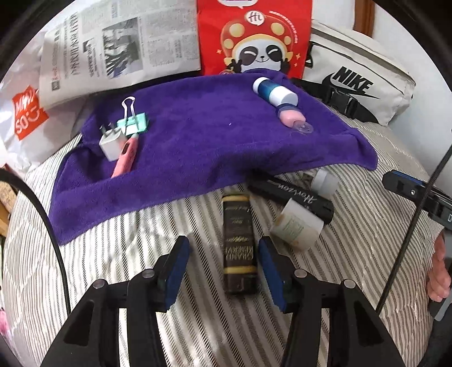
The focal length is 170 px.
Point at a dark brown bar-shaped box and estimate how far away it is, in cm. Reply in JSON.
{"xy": [239, 242], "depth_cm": 11.4}
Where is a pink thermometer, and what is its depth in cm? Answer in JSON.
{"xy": [124, 155], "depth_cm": 15.4}
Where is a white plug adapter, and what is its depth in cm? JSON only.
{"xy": [110, 141], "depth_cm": 15.3}
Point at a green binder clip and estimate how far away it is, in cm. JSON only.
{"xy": [135, 121], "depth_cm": 19.2}
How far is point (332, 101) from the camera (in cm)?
26.1
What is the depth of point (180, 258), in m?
0.10
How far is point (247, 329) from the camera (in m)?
0.09
